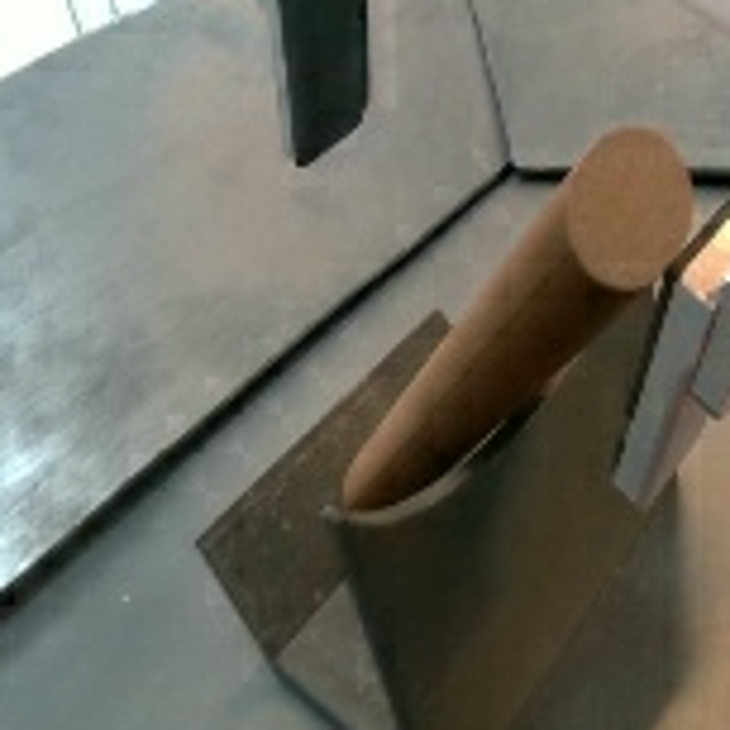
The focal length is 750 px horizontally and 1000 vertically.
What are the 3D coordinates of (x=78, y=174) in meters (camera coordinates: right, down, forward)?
(-0.156, -0.078, 0.424)

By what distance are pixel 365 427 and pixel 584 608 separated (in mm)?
98

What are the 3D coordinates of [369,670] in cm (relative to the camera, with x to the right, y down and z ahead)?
(0.2, 6.9, 22.2)

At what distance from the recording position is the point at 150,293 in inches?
15.91

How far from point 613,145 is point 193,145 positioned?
34.5 centimetres

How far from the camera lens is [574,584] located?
0.686 feet

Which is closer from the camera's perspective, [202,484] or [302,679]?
[302,679]

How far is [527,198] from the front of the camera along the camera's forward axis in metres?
0.462

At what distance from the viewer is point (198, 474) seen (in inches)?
14.36

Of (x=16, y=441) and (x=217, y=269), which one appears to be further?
(x=217, y=269)

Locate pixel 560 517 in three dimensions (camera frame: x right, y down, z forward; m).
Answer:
(0.054, 0.032, 0.201)

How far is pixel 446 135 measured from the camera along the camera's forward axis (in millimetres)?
498

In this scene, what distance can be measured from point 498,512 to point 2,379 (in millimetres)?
278

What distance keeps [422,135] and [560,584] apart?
0.330 metres

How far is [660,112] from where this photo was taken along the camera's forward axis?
0.409 meters

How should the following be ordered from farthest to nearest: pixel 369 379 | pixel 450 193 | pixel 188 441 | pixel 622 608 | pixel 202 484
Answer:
1. pixel 450 193
2. pixel 188 441
3. pixel 202 484
4. pixel 369 379
5. pixel 622 608

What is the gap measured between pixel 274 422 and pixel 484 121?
0.235 metres

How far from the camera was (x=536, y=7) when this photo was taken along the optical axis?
504 mm

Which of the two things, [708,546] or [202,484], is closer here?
[708,546]

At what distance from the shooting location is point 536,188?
0.467 metres

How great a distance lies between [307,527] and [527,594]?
0.090m

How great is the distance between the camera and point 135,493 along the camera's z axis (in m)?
0.375

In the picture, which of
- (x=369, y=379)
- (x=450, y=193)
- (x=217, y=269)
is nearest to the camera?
(x=369, y=379)
